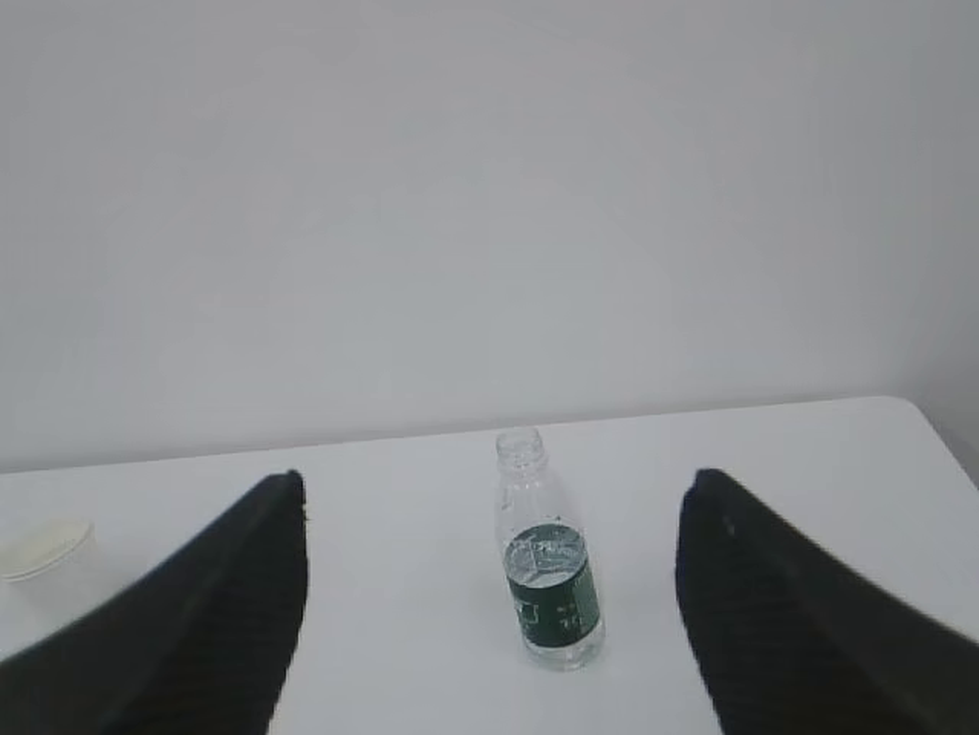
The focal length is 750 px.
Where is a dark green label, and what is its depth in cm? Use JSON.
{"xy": [559, 613], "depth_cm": 48.8}
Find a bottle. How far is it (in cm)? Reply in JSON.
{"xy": [539, 529], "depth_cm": 47.1}
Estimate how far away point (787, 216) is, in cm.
66.3
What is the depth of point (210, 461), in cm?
82.9
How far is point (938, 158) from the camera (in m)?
0.63
